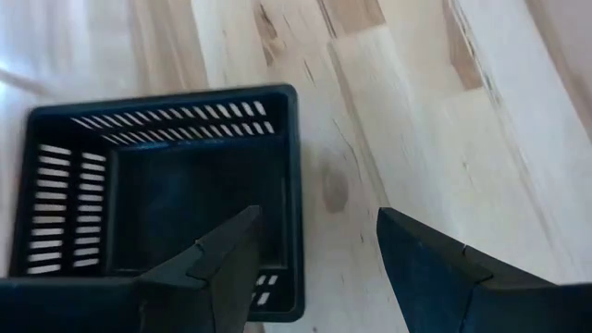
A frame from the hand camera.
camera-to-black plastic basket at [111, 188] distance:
8.3 in
